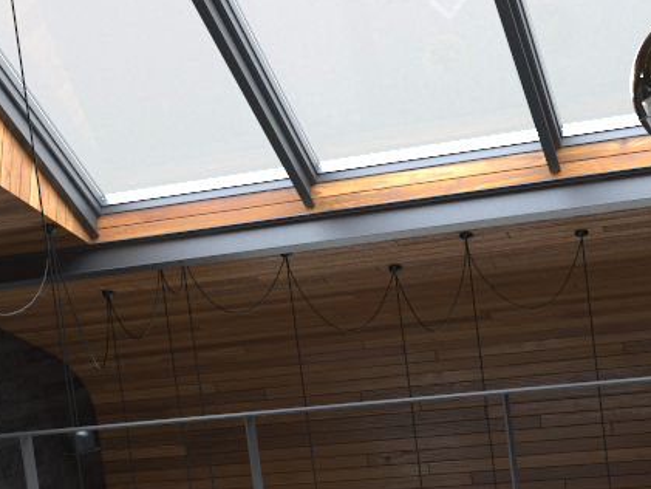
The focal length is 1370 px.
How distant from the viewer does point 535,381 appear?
29.8 feet

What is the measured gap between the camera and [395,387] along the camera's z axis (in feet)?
30.9

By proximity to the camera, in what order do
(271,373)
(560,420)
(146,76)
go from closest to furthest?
1. (146,76)
2. (560,420)
3. (271,373)

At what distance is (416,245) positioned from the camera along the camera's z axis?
25.2ft

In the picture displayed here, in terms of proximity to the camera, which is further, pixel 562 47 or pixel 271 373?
pixel 271 373

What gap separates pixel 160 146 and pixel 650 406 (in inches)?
145

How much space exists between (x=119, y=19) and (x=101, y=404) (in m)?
4.21

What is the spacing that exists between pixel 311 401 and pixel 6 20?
3.86 metres

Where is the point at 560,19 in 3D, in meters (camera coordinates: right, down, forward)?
(1.07, -1.02, 6.37)

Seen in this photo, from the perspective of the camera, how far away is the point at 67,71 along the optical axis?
703cm

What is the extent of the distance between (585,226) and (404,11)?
1.72 m

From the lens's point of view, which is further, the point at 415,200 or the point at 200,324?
the point at 200,324

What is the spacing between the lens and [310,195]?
7.23 m

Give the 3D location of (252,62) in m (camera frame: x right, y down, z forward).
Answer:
(-0.35, -0.87, 6.68)

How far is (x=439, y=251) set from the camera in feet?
25.5

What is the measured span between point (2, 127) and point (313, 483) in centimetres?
381

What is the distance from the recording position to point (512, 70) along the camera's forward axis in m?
6.65

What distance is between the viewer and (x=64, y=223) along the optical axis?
7469mm

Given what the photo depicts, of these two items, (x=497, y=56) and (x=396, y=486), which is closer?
(x=497, y=56)

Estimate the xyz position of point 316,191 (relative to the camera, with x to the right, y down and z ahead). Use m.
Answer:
(-0.05, -0.28, 7.31)

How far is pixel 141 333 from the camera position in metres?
9.30

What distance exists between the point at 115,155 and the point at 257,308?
67.5 inches

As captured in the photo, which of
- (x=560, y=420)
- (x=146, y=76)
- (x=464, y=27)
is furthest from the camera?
(x=560, y=420)
